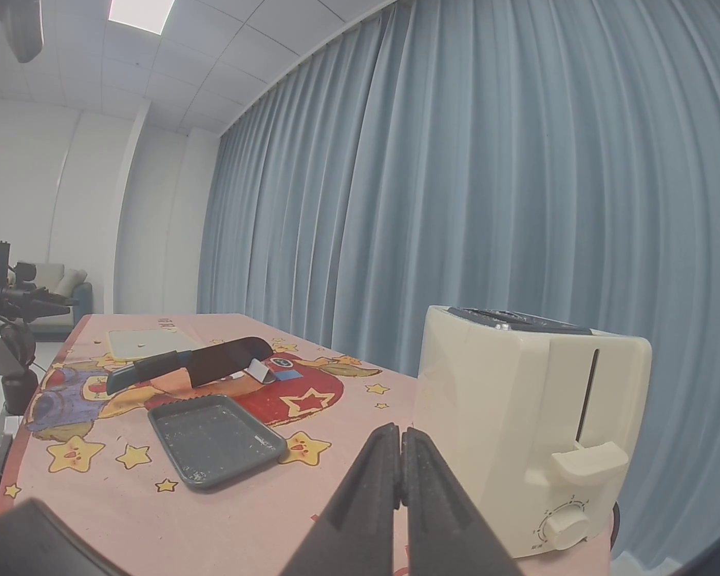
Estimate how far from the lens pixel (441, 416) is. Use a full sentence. The range from the camera to pixel (441, 416) is 190 millimeters.
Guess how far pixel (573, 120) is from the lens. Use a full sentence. Looking through the camera, pixel (573, 120) is about 629 millimeters away.
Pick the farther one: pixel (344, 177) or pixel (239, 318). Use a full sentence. When pixel (344, 177) and pixel (239, 318) are compared by camera distance, the farther is pixel (344, 177).
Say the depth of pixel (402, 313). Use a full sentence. The distance between the lens and pixel (402, 313) is 1126 millimeters.
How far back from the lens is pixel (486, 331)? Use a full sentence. Pixel (486, 331) is at a depth of 147 millimeters.
